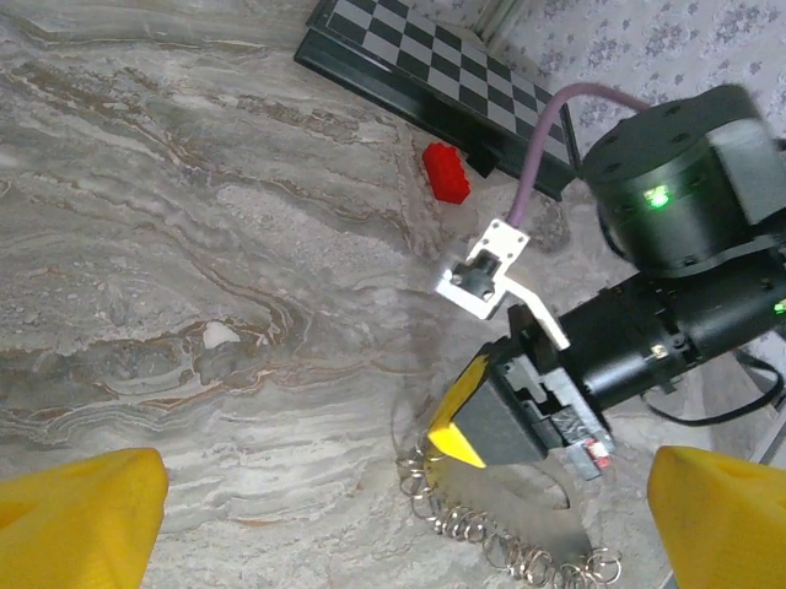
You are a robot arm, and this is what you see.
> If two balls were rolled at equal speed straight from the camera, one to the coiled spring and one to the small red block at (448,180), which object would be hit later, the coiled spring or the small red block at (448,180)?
the small red block
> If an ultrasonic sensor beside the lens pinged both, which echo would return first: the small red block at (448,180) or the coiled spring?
the coiled spring
